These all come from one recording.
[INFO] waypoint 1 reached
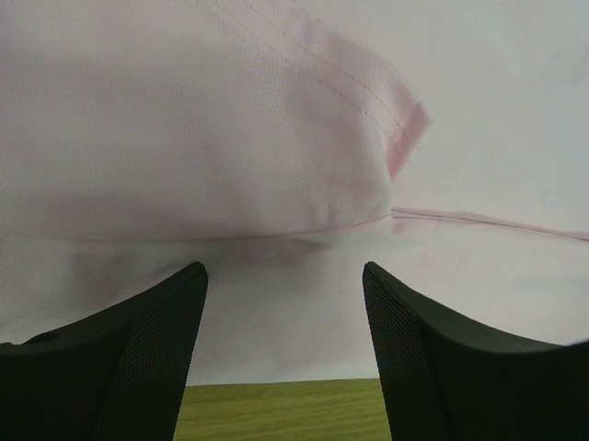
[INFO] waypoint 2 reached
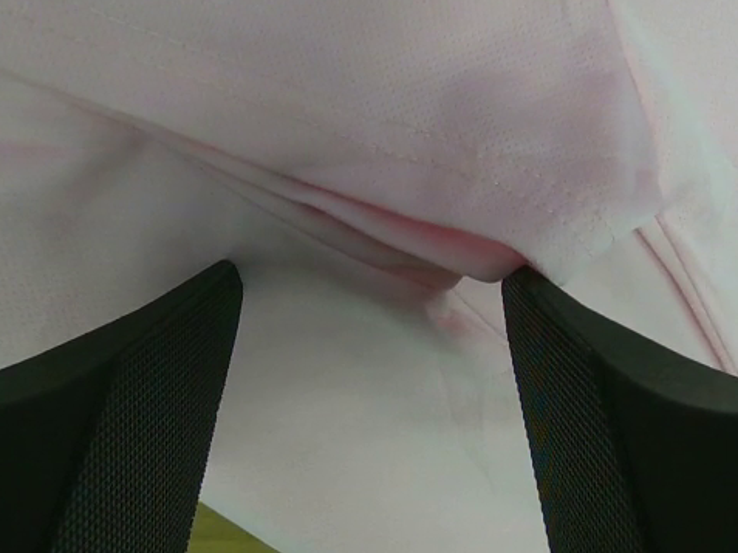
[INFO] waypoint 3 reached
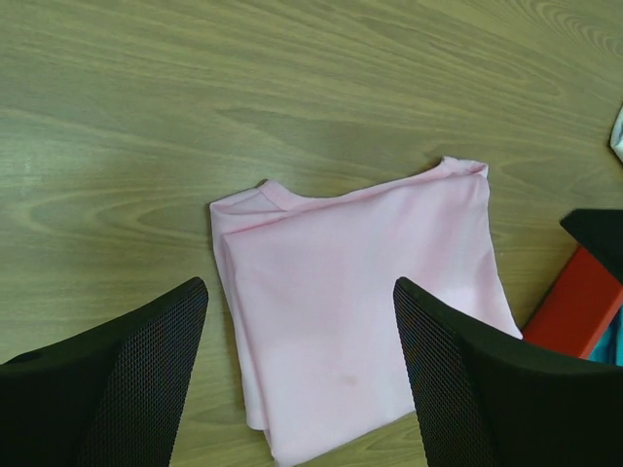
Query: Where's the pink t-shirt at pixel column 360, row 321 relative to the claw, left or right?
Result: Right
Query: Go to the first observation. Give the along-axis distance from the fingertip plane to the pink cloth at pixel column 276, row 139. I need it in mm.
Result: Approx. 41 mm
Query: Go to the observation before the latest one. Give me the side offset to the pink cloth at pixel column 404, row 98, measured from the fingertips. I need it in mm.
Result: 9 mm to the right
